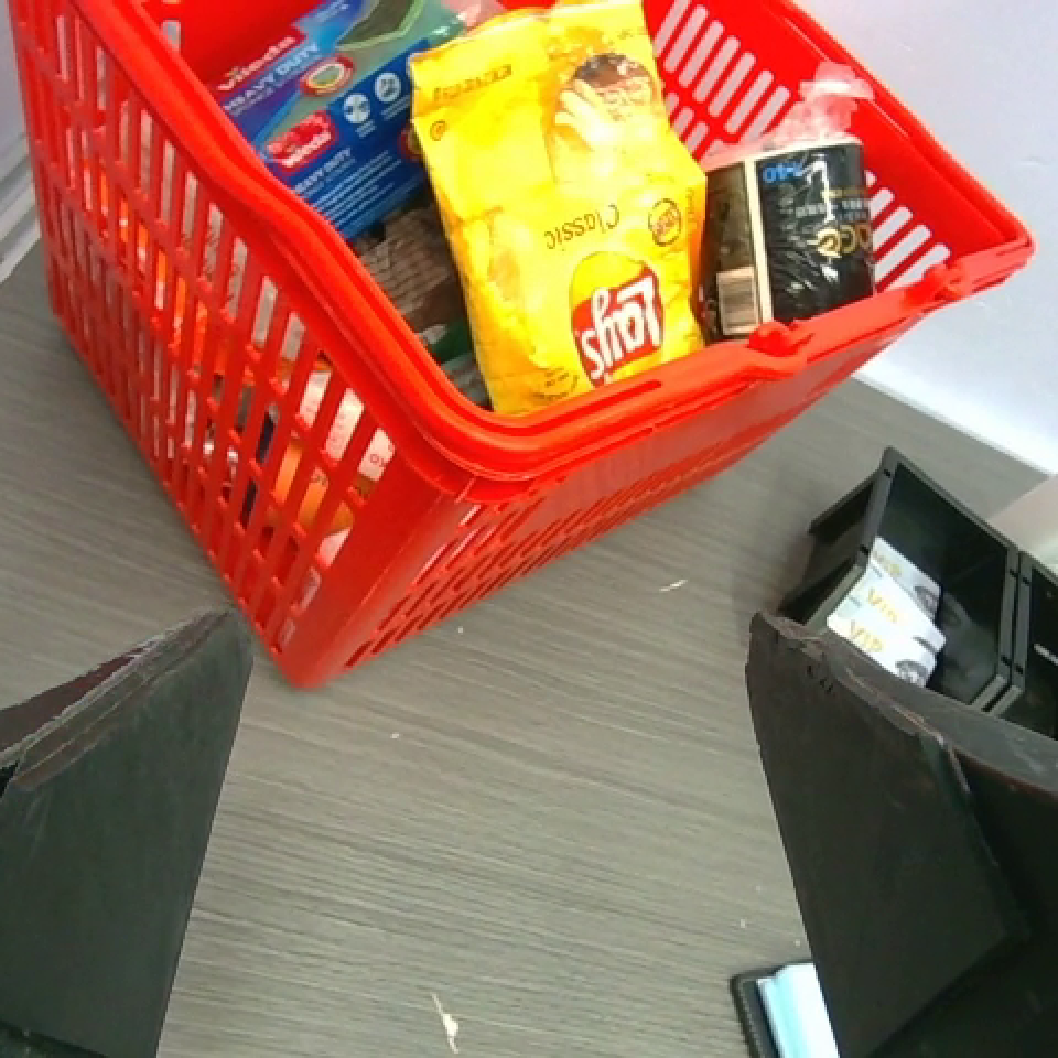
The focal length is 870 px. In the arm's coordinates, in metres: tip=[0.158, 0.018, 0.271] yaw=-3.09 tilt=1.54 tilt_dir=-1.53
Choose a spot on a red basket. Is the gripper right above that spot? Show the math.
Red basket: at (247, 375)
Going straight down, the gripper lands at: (223, 952)
Offset right in the picture: about -0.048 m, after correcting for the viewing angle (in raw pixels, the point is right of the landing spot)
Offset up in the picture: about 0.148 m
Picture right, in the arm's axes = (cos(yaw), sin(yaw)) = (cos(-3.09), sin(-3.09)) = (-0.999, -0.052)
Picture up, in the arm's axes = (-sin(yaw), cos(yaw)) = (0.052, -0.999)
Move = offset right * picture right + offset up * picture up = -0.048 * (-0.999, -0.052) + 0.148 * (0.052, -0.999) = (0.056, -0.145) m
Target = tip + move = (0.158, 0.018) + (0.056, -0.145) = (0.214, -0.127) m
Length of the move = sqrt(0.056^2 + (-0.145)^2) = 0.155 m
Lined up (within 0.02 m)? 0.155 >= 0.02, so no
